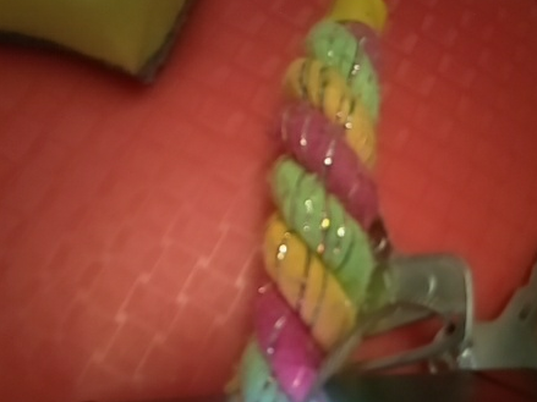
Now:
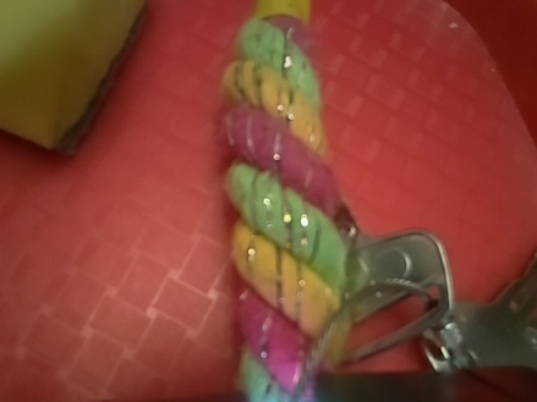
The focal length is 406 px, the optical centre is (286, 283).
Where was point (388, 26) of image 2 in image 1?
[458, 5]
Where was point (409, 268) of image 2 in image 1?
moved
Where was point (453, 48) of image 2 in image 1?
[521, 28]
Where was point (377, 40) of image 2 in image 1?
[448, 19]
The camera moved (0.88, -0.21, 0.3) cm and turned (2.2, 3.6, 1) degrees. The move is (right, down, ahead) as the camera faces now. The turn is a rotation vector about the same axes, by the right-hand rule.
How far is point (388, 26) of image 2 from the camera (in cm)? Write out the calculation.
In image 1: (458, 5)
Lens distortion: too large to triangulate
Depth ~ 8.1 cm
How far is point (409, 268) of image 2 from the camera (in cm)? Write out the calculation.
In image 1: it moved, so can't triangulate
Depth ~ 7.1 cm
